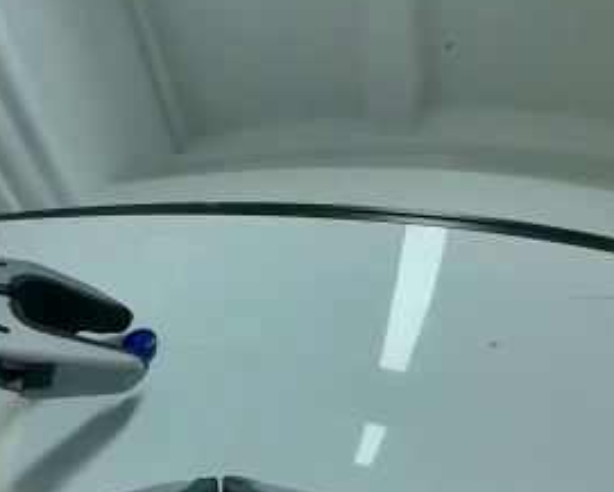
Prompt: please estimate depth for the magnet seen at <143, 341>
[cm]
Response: 21.0 centimetres

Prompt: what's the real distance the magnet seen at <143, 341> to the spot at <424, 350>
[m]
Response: 0.191 metres

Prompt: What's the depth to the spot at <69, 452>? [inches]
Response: 6.5 inches

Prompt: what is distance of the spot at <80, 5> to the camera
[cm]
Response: 121.7 centimetres

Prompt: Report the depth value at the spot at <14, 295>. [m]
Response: 0.158 metres

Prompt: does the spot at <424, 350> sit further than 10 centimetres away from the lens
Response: yes

